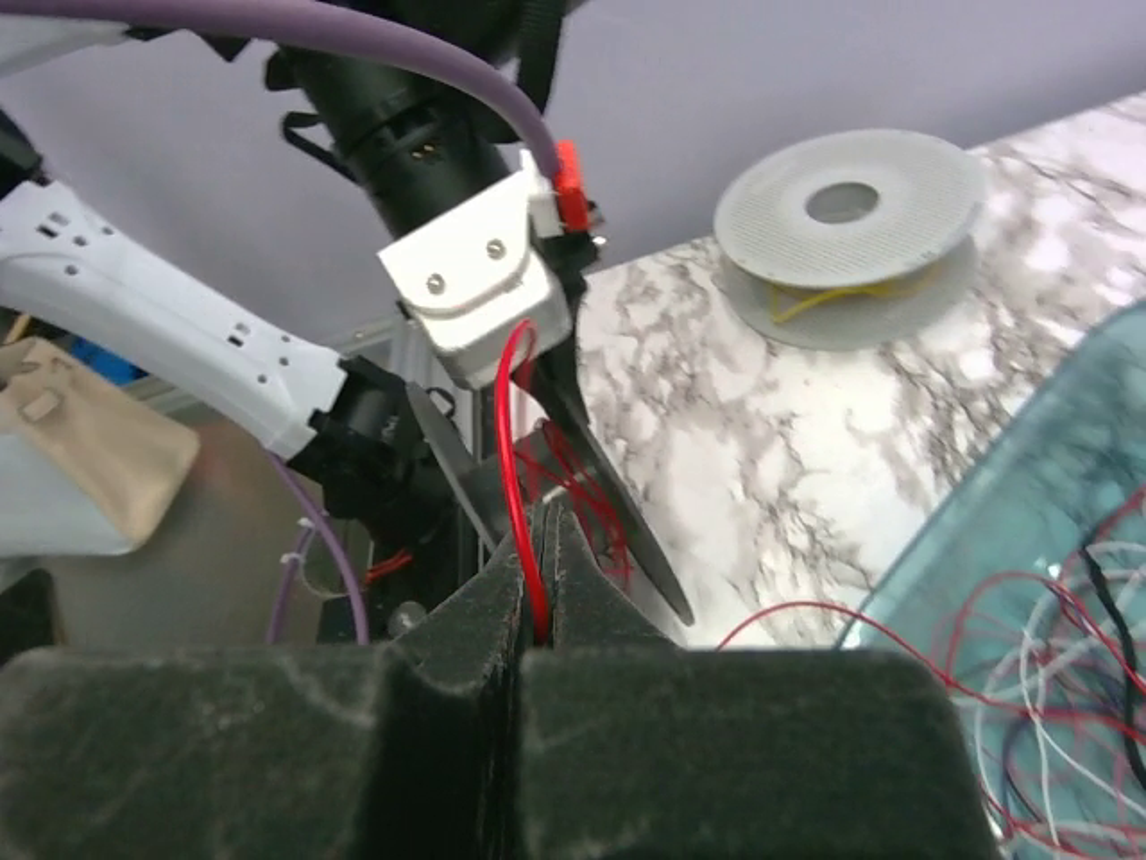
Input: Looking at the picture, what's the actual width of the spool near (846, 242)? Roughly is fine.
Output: The spool near (846, 242) is roughly 183 millimetres across.
